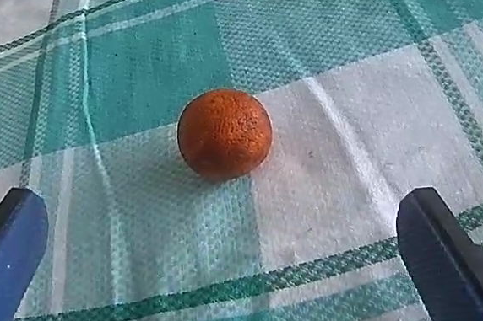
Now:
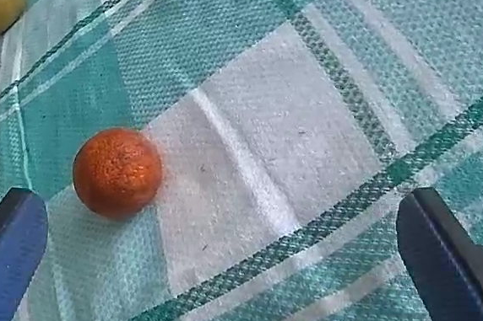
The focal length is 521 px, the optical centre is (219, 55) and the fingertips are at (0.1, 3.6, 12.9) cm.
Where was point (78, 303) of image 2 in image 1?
[137, 256]
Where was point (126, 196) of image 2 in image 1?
[240, 161]
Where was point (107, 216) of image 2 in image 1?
[202, 176]
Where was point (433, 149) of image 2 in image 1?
out of view
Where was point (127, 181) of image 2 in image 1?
[247, 145]
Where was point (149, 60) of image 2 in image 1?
[256, 35]
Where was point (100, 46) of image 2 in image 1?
[196, 5]
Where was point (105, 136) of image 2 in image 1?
[230, 94]
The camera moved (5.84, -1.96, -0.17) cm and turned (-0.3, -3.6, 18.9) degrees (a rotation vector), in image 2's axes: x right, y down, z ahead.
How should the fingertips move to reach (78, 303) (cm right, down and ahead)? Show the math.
In image 1: (137, 256)
Lens distortion: too large to triangulate
Depth ≈ 17.2 cm
Right of the camera ≈ -5.2 cm
Down from the camera ≈ 9.2 cm
Offset = (right, down, depth) − fingertips = (-5.2, 9.2, 17.2) − (0.1, 3.6, 12.9) = (-5.3, 5.6, 4.3) cm
Between the fingers? no
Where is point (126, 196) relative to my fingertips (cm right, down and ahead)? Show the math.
In image 1: (240, 161)
Lens distortion: small
Without the rotation = (240, 161) rotated by (0.3, 3.6, -18.9) degrees = (305, 141)
Parallax in x = 305 − 126 = 179 px
Pixels from centre = 305 − 219 = 86 px
Depth = (focal length × move right − pixels from centre × move ahead) ÷ parallax = (521 × 5.84 − 86 × (-0.17)) ÷ 179 = (3042.64 − (-14.62)) ÷ 179 = 3057.26 ÷ 179 = 17.1 cm
Right of the camera ≈ -3.1 cm
Down from the camera ≈ 4.8 cm
Offset = (right, down, depth) − fingertips = (-3.1, 4.8, 17.1) − (0.1, 3.6, 12.9) = (-3.2, 1.2, 4.2) cm
Between the fingers? no
